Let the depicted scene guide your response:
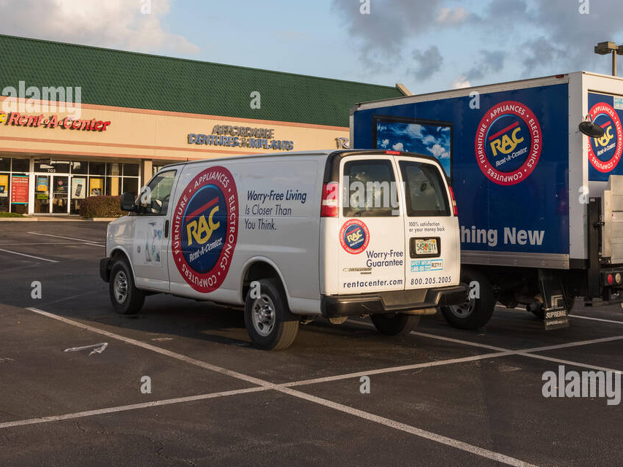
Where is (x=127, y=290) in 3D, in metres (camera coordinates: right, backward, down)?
(-2.61, -11.74, 0.82)

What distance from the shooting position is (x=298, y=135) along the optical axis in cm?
4979

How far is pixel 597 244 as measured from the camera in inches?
361

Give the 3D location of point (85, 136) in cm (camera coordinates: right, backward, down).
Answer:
(-1190, -4356, -514)

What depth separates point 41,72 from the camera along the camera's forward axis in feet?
142

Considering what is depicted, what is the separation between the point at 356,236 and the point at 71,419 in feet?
11.1

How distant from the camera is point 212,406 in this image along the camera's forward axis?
676 centimetres

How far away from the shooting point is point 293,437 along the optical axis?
19.2ft

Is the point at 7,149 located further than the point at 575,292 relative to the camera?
Yes

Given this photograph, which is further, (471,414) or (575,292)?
(575,292)

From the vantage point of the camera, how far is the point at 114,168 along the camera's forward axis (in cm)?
4760

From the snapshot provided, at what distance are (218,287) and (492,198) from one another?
12.0 ft

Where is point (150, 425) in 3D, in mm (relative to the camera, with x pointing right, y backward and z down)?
(-1214, -6216, 1447)

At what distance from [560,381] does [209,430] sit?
3501 mm

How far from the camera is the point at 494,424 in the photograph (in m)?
6.18

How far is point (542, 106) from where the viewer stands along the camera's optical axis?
9623 mm

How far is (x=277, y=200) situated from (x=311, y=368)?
1.93 m

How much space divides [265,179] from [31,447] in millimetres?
4392

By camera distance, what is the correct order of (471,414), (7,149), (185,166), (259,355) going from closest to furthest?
1. (471,414)
2. (259,355)
3. (185,166)
4. (7,149)

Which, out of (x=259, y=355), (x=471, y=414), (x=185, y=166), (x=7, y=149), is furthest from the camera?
(x=7, y=149)

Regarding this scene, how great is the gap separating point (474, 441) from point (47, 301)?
30.6 feet

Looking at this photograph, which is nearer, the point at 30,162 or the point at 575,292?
the point at 575,292

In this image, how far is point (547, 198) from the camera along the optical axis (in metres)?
9.60
